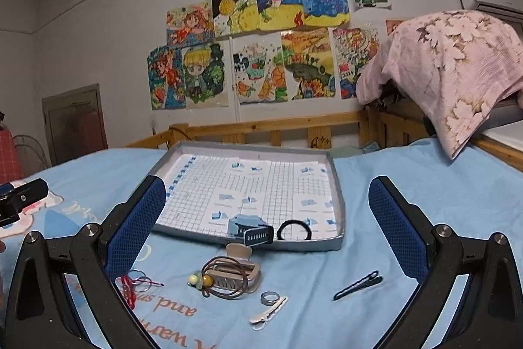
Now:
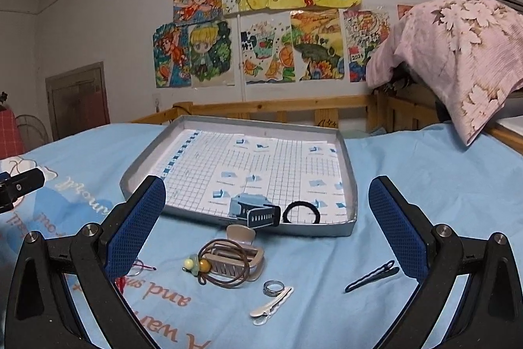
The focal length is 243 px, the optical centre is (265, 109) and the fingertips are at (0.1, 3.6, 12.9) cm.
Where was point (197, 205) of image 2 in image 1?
[198, 226]
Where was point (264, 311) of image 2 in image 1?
[262, 318]
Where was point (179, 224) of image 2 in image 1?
[183, 244]
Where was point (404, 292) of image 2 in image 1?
[388, 298]
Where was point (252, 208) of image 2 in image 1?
[248, 229]
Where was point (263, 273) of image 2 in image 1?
[260, 285]
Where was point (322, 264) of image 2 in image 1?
[314, 276]
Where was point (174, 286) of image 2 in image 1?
[181, 300]
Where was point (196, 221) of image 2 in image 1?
[198, 241]
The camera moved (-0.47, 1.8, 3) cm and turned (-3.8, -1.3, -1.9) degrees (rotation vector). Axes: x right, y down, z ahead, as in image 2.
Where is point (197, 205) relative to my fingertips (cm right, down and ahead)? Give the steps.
Match in image 1: (198, 226)
Lens distortion: too large to triangulate
Depth ≈ 33.5 cm
Right of the camera ≈ -10.1 cm
Down from the camera ≈ 14.3 cm
From the fingertips = (right, down, depth) − fingertips = (-10.1, 14.3, 33.5) − (0.1, 3.6, 12.9) = (-10.2, 10.7, 20.6) cm
If I closed now, would that point be between the fingertips? no
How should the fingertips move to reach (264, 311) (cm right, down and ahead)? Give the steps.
Match in image 1: (262, 318)
Lens distortion: too large to triangulate
Depth ≈ 16.1 cm
Right of the camera ≈ 0.0 cm
Down from the camera ≈ 18.1 cm
From the fingertips = (right, down, depth) − fingertips = (0.0, 18.1, 16.1) − (0.1, 3.6, 12.9) = (-0.1, 14.5, 3.2) cm
If I closed now, would that point be between the fingertips? no
